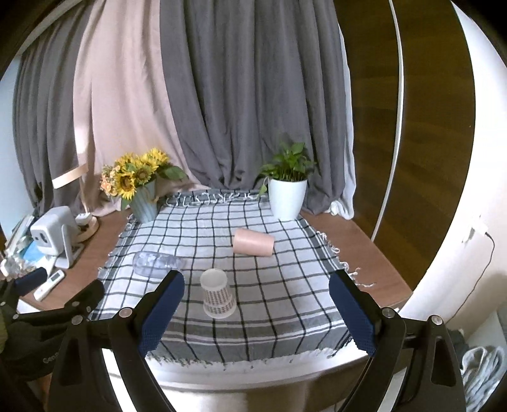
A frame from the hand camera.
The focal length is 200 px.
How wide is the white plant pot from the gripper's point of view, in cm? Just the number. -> 12.3
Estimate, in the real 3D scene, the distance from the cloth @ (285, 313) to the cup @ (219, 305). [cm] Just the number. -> 14.2
